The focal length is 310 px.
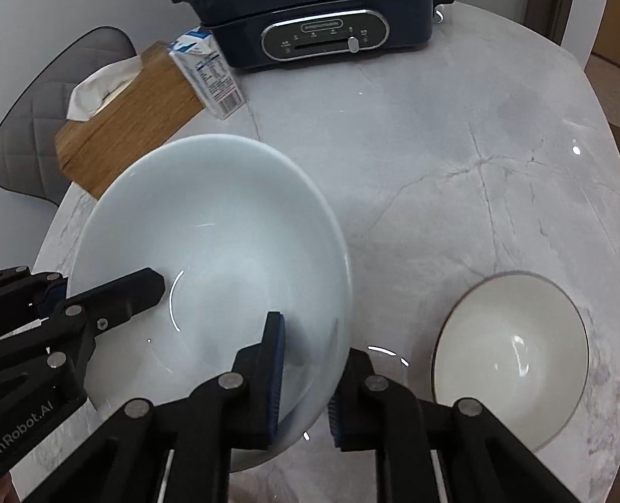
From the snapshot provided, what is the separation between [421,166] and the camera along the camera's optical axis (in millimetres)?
274

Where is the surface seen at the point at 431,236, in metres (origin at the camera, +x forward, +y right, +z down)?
(0.248, 0.102, -0.012)

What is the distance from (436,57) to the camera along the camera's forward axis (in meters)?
0.332

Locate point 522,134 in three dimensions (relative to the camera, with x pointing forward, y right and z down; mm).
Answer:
(265, 237, -127)

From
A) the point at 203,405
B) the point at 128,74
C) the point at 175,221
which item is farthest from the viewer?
the point at 128,74

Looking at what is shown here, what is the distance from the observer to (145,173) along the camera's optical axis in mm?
124

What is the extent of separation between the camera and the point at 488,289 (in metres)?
0.167

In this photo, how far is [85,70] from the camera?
1.577ft

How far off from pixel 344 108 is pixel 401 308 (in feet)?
0.742

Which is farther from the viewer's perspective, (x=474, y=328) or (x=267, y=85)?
(x=267, y=85)

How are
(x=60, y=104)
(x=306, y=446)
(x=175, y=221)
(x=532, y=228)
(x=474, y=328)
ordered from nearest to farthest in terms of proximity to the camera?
(x=175, y=221), (x=474, y=328), (x=306, y=446), (x=532, y=228), (x=60, y=104)

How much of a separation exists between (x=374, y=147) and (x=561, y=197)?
204 millimetres

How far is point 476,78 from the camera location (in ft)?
1.005

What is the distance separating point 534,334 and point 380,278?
131mm

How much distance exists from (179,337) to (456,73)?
407 millimetres

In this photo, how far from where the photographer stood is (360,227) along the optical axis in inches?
10.37

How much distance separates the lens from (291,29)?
0.978 ft

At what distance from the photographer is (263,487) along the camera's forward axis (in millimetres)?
194

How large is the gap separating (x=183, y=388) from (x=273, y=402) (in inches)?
3.03

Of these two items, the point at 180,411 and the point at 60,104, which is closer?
the point at 180,411

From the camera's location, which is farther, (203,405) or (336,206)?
(336,206)

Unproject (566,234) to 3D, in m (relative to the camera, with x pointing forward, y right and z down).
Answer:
(0.218, 0.243, -0.015)

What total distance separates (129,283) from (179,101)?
0.314 metres
